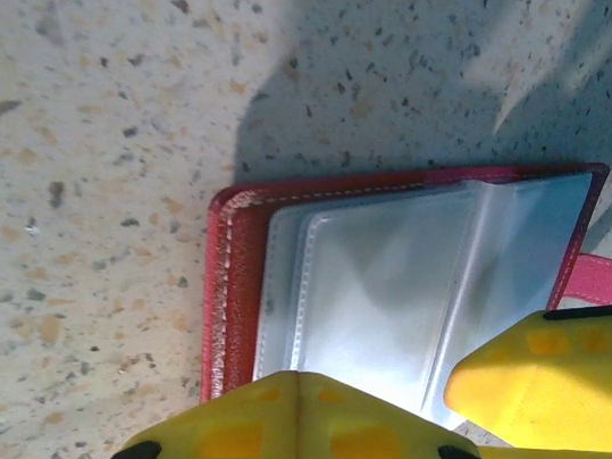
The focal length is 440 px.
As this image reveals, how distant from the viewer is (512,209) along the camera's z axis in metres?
0.134

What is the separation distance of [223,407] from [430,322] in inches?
3.00

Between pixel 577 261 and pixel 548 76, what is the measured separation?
0.098 metres

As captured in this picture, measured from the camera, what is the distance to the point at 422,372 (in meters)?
0.137

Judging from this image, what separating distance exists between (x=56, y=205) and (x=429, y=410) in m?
0.130

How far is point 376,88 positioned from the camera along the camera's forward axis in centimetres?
9.8

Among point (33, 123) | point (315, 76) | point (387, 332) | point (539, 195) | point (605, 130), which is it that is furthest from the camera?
point (605, 130)

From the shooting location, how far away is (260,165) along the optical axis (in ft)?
0.289

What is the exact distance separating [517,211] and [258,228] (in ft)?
0.294

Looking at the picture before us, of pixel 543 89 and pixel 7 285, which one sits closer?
pixel 7 285

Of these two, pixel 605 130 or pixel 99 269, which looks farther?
pixel 605 130

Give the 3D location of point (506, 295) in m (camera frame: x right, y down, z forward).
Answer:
(0.069, 0.023, 0.154)

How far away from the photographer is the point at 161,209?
79 mm

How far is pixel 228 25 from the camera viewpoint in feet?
0.244

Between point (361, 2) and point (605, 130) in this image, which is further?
point (605, 130)

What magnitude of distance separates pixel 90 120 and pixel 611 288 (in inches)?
8.59

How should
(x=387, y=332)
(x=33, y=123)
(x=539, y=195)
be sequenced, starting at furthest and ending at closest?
(x=539, y=195)
(x=387, y=332)
(x=33, y=123)

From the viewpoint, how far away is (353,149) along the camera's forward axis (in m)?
0.101

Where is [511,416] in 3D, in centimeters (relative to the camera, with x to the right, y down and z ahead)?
(5.9, 5.4, 12.7)

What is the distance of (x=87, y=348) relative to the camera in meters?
0.081

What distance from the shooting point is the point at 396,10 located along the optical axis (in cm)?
9.4

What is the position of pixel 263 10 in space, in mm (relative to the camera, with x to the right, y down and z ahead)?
(-7, -38, 77)
